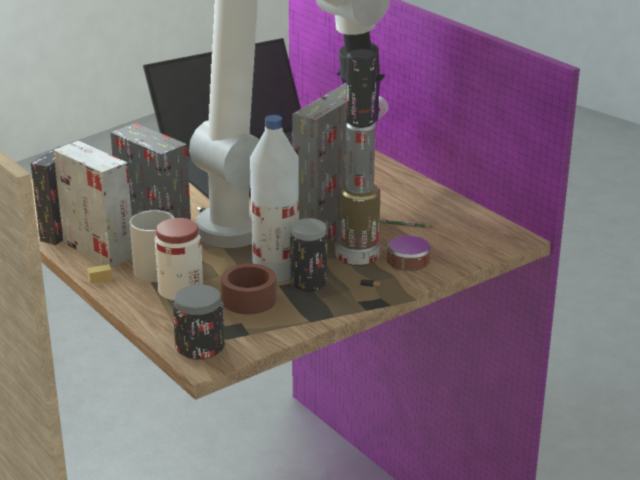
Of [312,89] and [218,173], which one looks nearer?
[218,173]

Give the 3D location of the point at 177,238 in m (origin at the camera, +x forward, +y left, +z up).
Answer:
(2.186, 0.252, 0.003)

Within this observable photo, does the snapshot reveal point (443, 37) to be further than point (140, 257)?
Yes

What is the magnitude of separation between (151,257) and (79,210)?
0.614 feet

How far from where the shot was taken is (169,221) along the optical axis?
88.10 inches

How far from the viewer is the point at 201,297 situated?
2063mm

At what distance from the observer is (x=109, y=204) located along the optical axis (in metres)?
2.301

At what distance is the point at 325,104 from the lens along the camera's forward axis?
234.2 cm

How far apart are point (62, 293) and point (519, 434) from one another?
1.828 meters

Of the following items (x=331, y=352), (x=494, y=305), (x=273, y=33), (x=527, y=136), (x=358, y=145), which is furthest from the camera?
(x=273, y=33)

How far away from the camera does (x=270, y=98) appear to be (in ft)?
9.465

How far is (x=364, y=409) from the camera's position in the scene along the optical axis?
3207mm

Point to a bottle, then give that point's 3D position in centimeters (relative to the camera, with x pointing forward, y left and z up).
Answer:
(274, 198), at (223.3, 8.2, 7.5)

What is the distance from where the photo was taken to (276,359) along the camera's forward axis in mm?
2110

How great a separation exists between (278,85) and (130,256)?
0.698 metres

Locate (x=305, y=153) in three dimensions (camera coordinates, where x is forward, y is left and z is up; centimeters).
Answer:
(232.3, 2.7, 16.2)

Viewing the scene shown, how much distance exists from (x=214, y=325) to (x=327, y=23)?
1.039 meters

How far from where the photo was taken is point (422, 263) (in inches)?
92.40
